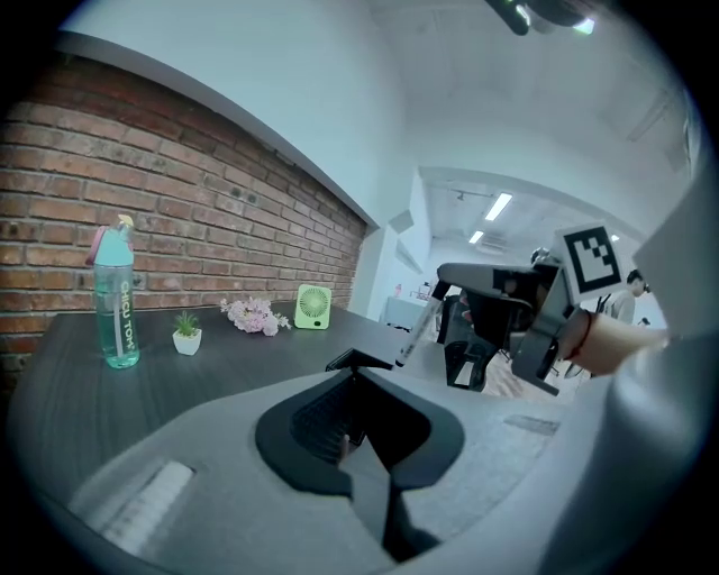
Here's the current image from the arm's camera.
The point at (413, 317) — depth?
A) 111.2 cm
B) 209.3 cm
B
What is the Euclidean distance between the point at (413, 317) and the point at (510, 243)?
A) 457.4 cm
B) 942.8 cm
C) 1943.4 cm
A
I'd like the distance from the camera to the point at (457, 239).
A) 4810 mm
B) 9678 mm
A
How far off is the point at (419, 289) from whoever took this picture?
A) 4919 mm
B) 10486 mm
A
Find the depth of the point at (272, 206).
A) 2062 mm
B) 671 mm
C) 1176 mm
B
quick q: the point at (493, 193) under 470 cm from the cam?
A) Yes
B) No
A
